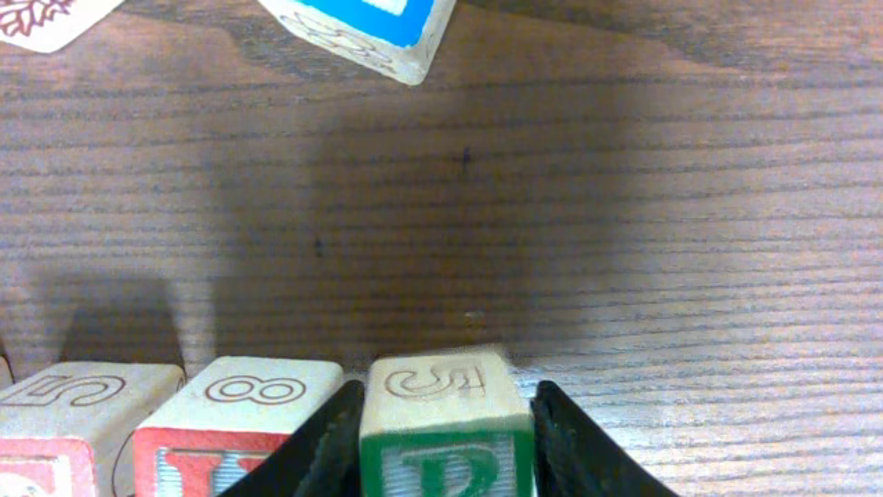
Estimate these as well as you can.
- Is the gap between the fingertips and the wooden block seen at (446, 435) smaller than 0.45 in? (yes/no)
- no
